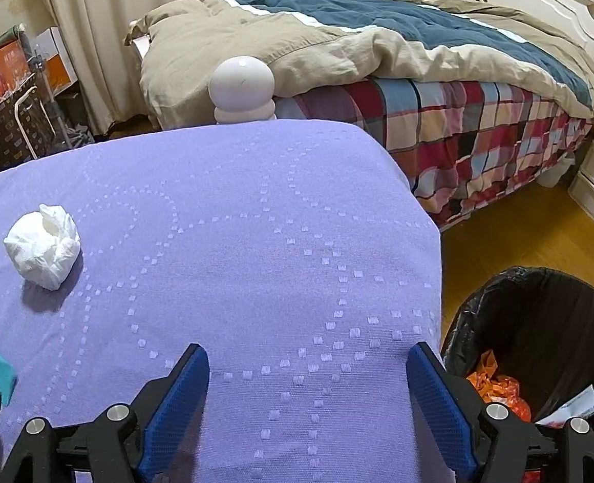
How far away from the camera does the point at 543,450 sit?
0.05 metres

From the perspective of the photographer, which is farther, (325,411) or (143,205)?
(143,205)

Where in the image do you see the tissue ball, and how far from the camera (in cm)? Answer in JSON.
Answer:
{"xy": [43, 248], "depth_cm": 12.4}

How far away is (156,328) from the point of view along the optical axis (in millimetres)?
124

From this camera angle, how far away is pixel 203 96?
300 mm

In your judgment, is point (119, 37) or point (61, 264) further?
point (119, 37)

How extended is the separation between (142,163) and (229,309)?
152mm

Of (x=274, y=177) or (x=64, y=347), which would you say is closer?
(x=64, y=347)

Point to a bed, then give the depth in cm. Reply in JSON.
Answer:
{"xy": [410, 70], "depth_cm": 35.8}

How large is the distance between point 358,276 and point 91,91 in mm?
1878

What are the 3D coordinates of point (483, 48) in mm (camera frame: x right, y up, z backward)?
(334, 363, -425)

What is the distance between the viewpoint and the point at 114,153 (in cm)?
23.3

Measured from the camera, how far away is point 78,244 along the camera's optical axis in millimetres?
146

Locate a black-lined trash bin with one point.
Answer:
[579,326]

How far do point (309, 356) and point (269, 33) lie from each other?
392 mm

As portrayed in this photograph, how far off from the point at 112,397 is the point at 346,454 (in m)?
0.09

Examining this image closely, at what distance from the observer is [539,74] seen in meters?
0.51

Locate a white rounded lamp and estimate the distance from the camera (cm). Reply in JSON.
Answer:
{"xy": [242, 88], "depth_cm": 24.3}

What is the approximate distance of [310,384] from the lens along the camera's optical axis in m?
0.11

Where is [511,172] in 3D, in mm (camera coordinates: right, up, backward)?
(593, 205, -718)

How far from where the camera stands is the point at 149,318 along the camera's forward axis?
0.13 m
